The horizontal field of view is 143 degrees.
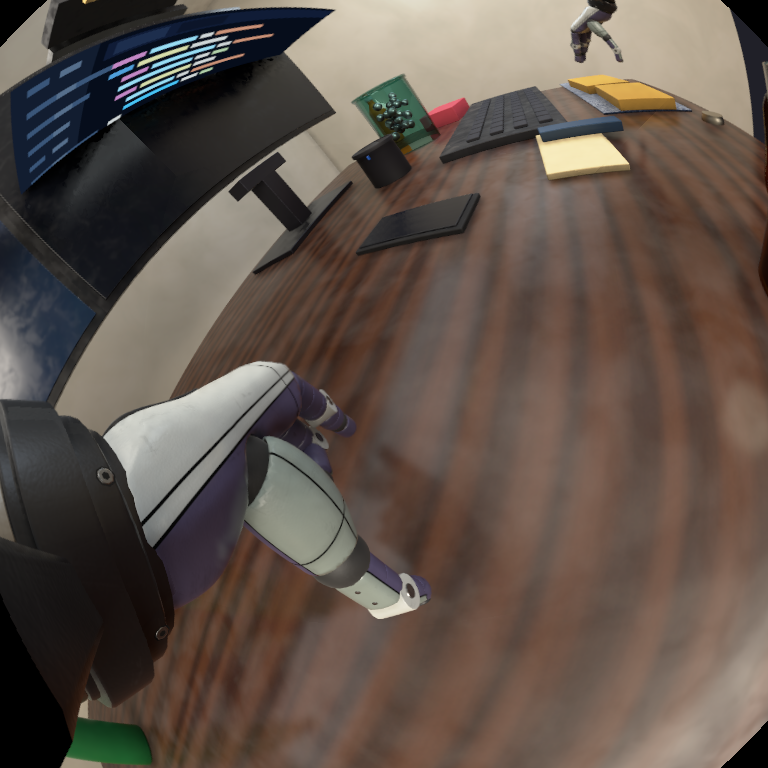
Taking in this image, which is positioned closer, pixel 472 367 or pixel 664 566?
pixel 664 566

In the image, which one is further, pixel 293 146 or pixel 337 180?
pixel 293 146

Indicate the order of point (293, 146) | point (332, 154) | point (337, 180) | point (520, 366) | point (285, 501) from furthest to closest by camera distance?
point (332, 154)
point (293, 146)
point (337, 180)
point (520, 366)
point (285, 501)

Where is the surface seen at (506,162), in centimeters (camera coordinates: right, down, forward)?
(18.9, -34.1, 36.2)

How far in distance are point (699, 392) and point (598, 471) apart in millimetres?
78

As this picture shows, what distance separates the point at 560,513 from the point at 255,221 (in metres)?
1.855

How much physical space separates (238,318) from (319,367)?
39.4cm

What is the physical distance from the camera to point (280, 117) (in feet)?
2.081

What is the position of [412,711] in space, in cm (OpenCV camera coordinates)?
(1.5, 17.4, 9.6)

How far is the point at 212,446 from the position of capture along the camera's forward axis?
61mm

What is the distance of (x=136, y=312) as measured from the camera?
1.007m

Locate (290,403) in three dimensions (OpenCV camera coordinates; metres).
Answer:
(-0.034, 0.007, 0.109)

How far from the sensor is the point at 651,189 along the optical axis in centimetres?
18.5

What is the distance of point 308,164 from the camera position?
1739 mm

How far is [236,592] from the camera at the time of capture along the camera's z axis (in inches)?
7.99

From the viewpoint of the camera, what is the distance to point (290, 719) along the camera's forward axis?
113 millimetres

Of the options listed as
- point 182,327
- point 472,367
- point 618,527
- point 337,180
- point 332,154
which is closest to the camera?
point 618,527

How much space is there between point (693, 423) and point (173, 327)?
1.563m

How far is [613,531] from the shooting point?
0.105 metres

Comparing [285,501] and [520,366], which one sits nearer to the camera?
[285,501]

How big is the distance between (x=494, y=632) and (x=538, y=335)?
0.180 metres

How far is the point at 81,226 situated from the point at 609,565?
77.9 cm

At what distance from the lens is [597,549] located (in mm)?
105
